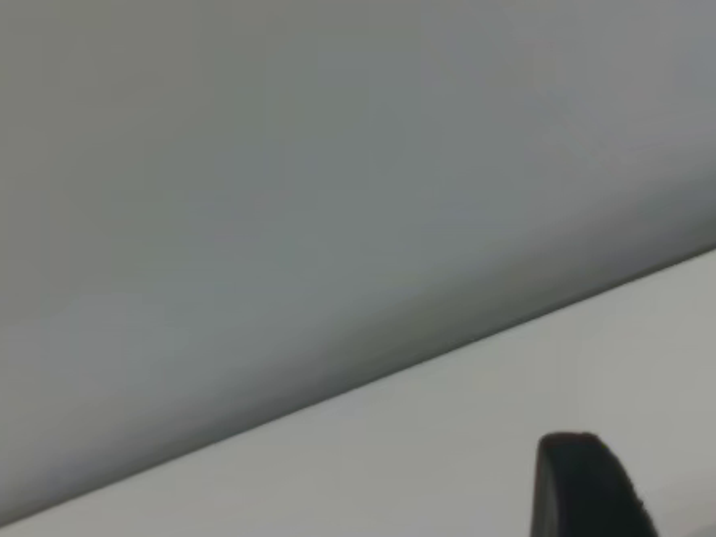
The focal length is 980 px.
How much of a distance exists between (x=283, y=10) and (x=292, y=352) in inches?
9.16

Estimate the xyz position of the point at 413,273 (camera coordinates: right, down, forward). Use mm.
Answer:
(33, 3, 587)

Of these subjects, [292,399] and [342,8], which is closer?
[342,8]

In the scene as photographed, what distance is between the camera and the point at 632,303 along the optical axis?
0.576 meters

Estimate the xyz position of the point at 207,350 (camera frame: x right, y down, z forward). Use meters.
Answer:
(-0.089, 0.049, 0.580)

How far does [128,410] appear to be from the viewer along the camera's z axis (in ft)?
1.951

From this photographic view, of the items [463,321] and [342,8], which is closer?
[342,8]

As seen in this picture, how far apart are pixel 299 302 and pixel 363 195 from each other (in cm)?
8.2

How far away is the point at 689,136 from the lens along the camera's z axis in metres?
0.577

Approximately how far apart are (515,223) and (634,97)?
9.6 centimetres

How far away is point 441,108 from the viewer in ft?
1.664

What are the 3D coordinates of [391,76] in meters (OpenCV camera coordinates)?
(0.016, -0.094, 0.483)

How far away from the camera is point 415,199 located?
0.545 meters

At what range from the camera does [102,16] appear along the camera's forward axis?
0.419m

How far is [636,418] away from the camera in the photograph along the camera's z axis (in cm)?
51.3

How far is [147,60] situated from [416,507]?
0.262 meters

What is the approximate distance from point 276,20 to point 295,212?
0.116 metres

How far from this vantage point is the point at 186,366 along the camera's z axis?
584 millimetres

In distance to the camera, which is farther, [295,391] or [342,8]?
[295,391]

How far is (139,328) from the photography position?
551 mm

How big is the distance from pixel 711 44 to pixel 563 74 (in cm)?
8.5
